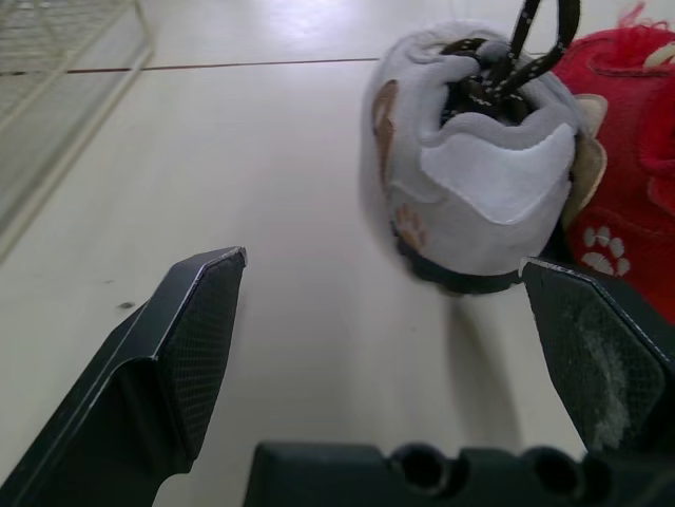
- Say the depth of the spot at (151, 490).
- Roughly 6.6 cm from the viewpoint.
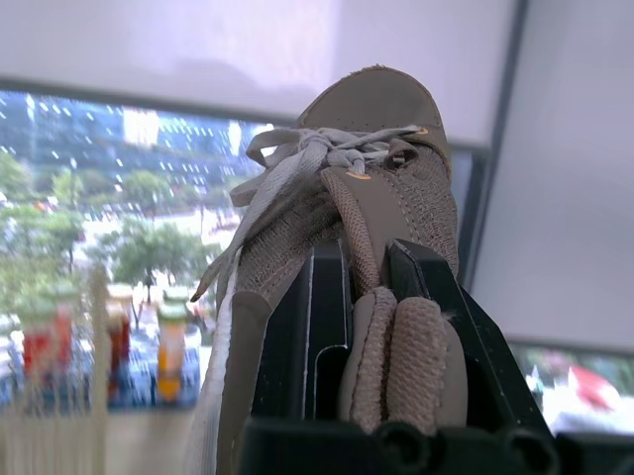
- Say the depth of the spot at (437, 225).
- Roughly 12.3 cm from the viewpoint.
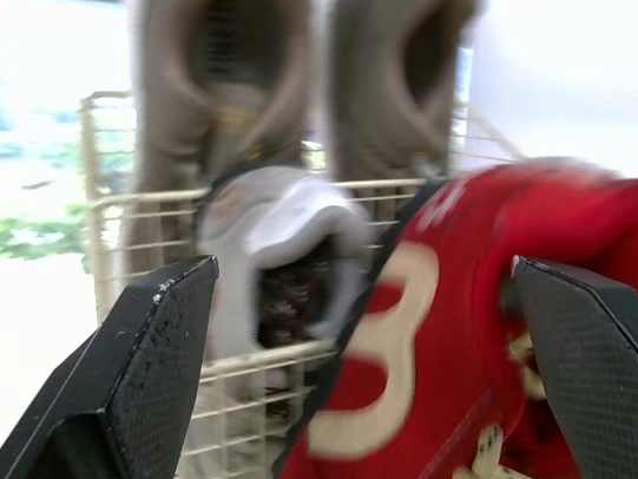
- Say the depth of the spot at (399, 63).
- Roughly 20.3 cm from the viewpoint.
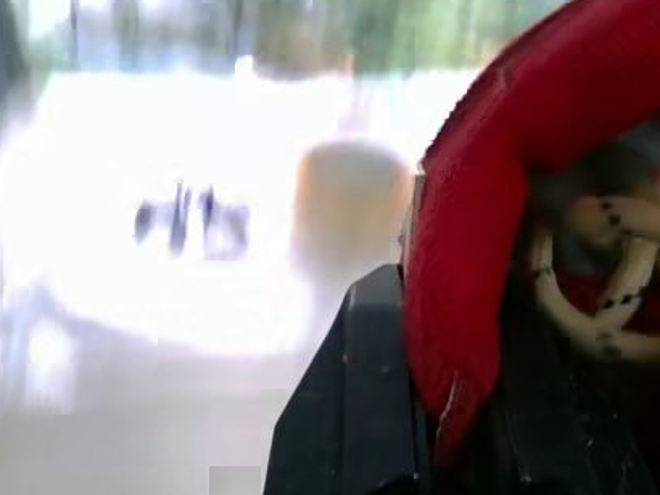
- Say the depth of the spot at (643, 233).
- Roughly 6.9 cm from the viewpoint.
